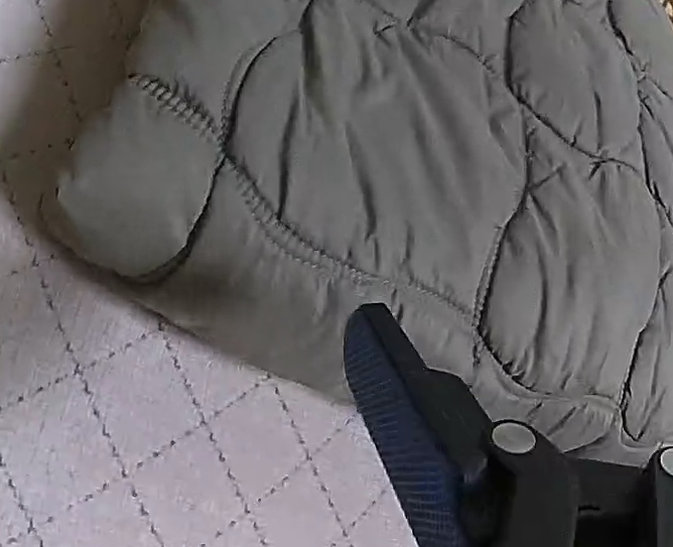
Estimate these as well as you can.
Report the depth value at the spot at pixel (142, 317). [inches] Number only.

7.7

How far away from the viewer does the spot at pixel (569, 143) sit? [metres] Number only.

0.226

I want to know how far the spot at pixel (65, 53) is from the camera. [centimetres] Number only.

19.9

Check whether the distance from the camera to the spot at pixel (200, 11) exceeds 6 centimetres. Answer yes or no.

Yes.

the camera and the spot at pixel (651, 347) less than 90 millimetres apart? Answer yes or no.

No.

